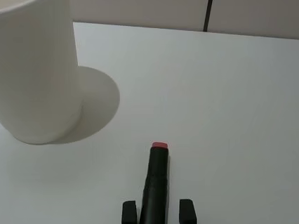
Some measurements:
Give me the range from the camera to the red-tipped pen at (155, 185). Use inches. -> 6.8
distance point (120, 5) and point (102, 221)
Use inches. -> 9.6
What distance is point (89, 184) from the camera at in inches? -> 8.1
How far away from the viewer does point (102, 221) sit in inches? -> 7.4
Which is closer: point (283, 146), point (120, 5)? -> point (283, 146)
